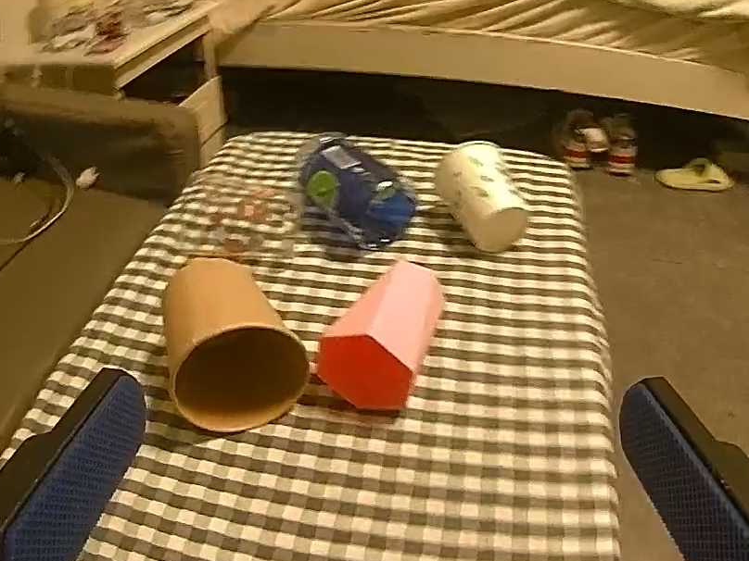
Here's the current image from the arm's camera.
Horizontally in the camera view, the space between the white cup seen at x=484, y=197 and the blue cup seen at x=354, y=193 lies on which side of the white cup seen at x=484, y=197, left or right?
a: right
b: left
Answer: b
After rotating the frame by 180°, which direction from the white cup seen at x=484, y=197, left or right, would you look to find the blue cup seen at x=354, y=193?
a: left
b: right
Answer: b
